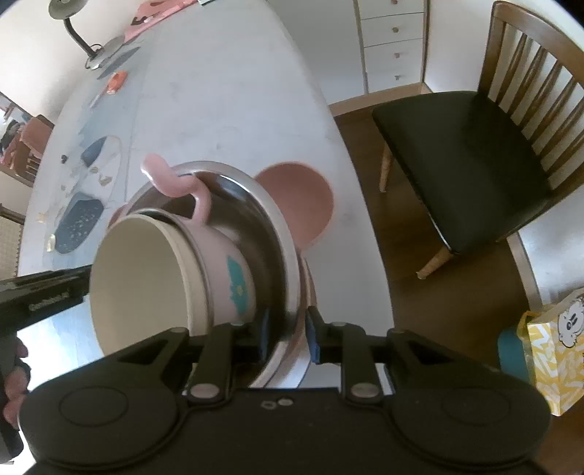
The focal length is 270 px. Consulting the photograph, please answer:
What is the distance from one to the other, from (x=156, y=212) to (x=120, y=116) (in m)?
0.465

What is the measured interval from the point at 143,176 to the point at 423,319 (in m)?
0.918

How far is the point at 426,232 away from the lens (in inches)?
35.98

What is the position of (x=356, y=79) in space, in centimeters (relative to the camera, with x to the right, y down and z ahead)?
(29.9, -72.3, 96.7)

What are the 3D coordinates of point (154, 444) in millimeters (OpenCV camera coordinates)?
(-25, 36, 36)

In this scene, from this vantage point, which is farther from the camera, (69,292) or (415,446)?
(69,292)

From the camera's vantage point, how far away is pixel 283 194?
0.204 metres

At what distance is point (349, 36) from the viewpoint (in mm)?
750

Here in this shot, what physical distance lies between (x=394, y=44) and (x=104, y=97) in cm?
103.6

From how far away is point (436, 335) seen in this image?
81.3 cm

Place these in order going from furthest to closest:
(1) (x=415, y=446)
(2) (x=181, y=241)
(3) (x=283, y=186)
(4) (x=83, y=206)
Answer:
(4) (x=83, y=206) > (3) (x=283, y=186) > (2) (x=181, y=241) > (1) (x=415, y=446)

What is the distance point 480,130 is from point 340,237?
23.95 inches

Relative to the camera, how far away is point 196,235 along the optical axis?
0.415ft

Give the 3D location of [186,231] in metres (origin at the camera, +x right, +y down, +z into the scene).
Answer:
(-0.048, -0.008, 0.124)

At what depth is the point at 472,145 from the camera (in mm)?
514

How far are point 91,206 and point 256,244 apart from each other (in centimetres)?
38.1

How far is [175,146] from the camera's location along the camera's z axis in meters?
0.336

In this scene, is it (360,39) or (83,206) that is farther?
(360,39)

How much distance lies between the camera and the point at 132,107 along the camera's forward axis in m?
0.421

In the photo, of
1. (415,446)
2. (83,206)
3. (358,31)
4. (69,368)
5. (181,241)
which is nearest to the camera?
(415,446)

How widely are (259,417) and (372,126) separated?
1.262m

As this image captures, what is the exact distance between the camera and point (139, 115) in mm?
399
